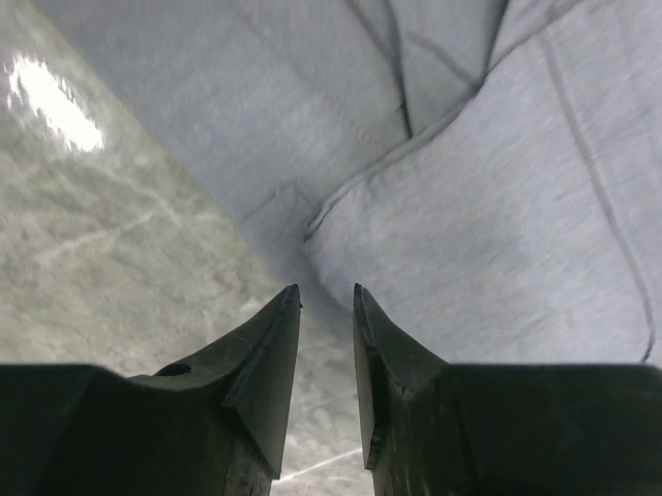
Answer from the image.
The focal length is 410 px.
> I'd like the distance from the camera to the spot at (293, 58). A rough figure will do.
around 15 cm
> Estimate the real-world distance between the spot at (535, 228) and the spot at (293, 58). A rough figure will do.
around 12 cm
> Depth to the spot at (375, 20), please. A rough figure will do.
around 15 cm
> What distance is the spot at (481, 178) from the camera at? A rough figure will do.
around 16 cm
